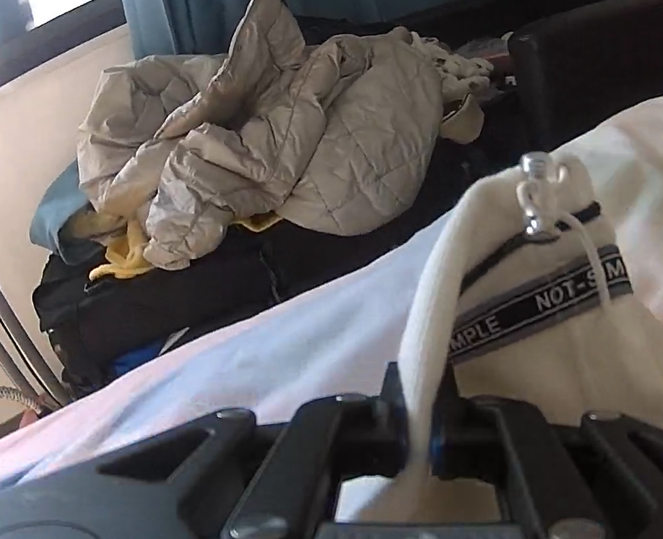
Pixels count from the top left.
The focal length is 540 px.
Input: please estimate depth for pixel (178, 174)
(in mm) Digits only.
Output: 777
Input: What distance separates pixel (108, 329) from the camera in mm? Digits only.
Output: 771
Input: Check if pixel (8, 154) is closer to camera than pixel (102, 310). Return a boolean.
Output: false
